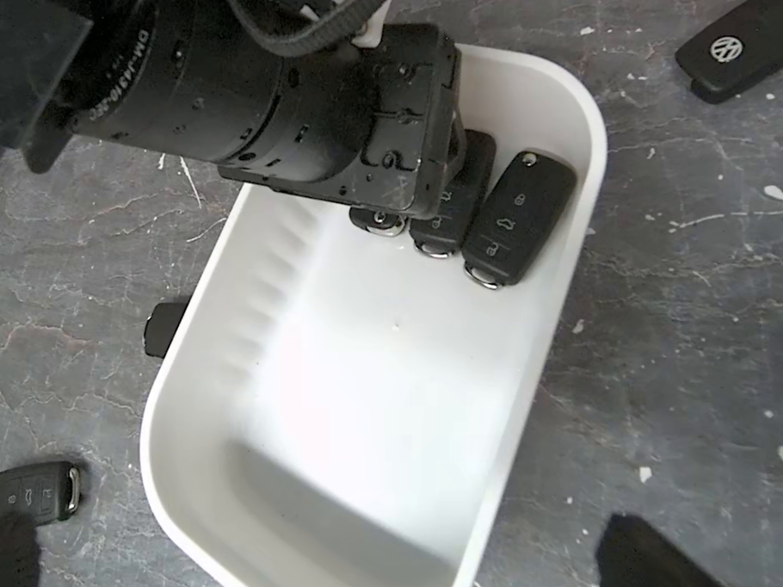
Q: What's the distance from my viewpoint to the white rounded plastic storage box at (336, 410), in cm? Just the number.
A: 30.5
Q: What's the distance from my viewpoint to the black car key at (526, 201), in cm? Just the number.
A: 28.6
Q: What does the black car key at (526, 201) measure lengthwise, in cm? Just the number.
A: 6.8
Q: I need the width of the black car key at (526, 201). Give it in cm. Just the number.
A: 3.4
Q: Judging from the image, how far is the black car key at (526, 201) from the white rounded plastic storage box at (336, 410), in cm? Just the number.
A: 14.0
